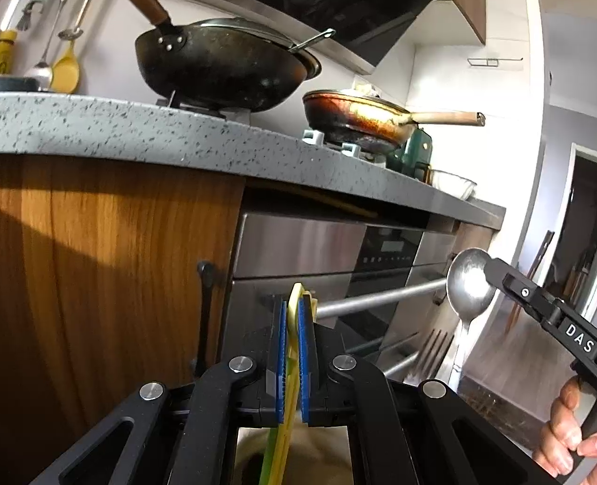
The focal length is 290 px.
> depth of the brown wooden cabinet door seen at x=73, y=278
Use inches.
7.9 inches
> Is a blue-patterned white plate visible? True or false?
false
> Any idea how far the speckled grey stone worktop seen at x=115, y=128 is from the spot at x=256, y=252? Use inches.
7.7 inches
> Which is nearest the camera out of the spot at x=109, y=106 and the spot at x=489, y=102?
the spot at x=109, y=106
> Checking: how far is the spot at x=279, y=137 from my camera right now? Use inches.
9.8 inches
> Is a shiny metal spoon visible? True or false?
true
